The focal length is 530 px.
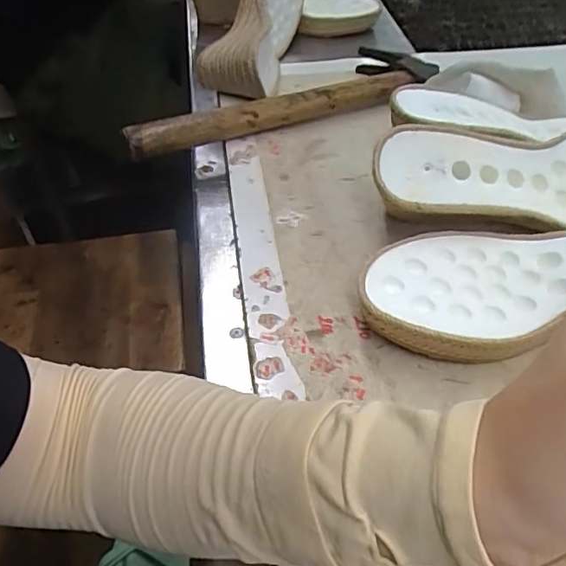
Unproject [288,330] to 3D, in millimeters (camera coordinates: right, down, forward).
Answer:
(3, 28, 322)

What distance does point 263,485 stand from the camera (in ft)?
0.64

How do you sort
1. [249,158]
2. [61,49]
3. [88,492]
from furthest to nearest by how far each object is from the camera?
[61,49]
[249,158]
[88,492]

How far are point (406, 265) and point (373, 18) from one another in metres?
0.45

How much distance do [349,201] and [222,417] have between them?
234mm

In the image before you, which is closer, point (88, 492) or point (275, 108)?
point (88, 492)

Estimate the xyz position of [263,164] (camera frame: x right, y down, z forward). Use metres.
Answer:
(-0.016, -0.098, 0.441)

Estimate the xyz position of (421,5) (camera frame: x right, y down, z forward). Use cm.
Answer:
(19.8, -39.7, 76.0)

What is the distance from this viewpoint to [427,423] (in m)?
0.17

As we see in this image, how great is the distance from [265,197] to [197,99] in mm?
217

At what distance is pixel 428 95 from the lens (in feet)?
1.26

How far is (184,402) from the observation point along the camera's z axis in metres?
0.24

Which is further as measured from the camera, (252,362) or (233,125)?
(233,125)

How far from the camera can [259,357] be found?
0.31 metres

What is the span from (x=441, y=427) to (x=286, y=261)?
0.713 ft

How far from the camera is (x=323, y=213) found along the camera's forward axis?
1.304ft

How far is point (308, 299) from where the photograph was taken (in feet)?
1.11

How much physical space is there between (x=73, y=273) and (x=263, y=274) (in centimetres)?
50.3

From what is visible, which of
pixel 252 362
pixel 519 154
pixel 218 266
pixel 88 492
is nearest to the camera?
pixel 88 492

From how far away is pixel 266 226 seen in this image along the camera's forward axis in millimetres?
386

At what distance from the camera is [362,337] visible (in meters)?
0.32

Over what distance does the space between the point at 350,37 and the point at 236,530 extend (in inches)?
23.68

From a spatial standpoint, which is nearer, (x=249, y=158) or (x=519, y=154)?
(x=519, y=154)
